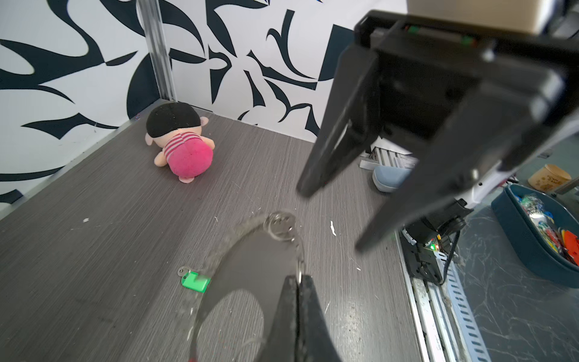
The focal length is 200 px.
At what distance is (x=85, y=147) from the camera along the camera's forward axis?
46.8 centimetres

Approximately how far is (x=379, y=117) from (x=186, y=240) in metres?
0.375

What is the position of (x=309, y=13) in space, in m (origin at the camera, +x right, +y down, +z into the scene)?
(0.032, -0.367, 0.499)

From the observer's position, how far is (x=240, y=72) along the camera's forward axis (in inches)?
24.14

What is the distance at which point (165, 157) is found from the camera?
17.22 inches

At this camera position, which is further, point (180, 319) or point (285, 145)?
point (285, 145)

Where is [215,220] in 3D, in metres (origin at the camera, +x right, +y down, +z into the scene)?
(-0.162, 0.088, 0.405)

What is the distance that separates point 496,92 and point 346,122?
5.8 cm

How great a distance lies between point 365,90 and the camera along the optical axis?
0.108 meters

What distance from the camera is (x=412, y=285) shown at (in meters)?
0.408

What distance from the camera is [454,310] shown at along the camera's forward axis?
0.391 m

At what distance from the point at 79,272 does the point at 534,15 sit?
0.515 meters

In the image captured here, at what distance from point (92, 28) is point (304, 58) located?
0.477 meters

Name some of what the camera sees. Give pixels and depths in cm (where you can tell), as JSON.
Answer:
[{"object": "pink plush doll", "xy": [185, 150], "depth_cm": 42.4}, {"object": "green-headed key", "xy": [194, 281], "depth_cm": 32.3}, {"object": "keyring", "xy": [279, 224]}]

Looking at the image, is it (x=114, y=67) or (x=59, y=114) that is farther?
(x=114, y=67)

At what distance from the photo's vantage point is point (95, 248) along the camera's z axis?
0.328 meters

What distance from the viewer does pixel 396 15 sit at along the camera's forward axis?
10.5 cm
